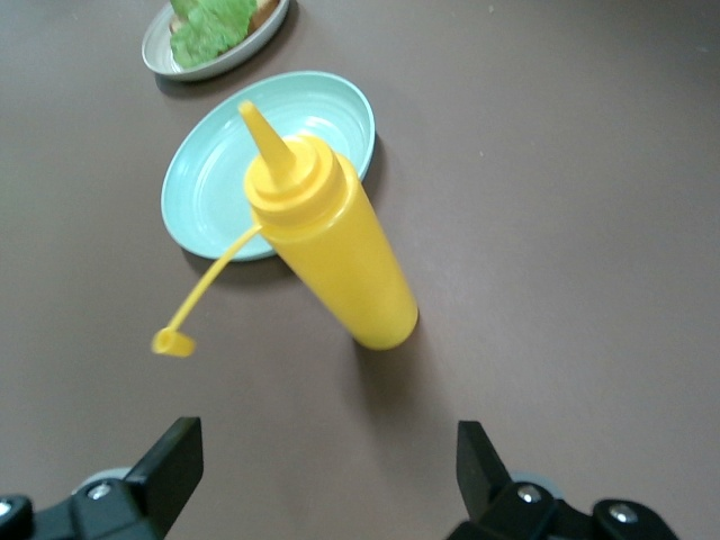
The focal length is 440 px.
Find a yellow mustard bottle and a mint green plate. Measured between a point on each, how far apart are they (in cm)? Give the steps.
Yellow mustard bottle: pixel (313, 213), depth ≈ 16.0 cm
Mint green plate: pixel (204, 203), depth ≈ 38.7 cm
Offset in the image plane ≈ 12.9 cm
Depth offset = 38.7 - 16.0 = 22.7 cm
Straight-line distance = √(offset in the image plane² + depth offset²) = √(12.9² + 22.7²) = 26.1 cm
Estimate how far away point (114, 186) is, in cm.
45.7
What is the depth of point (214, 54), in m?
0.469
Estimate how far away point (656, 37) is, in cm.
32.7
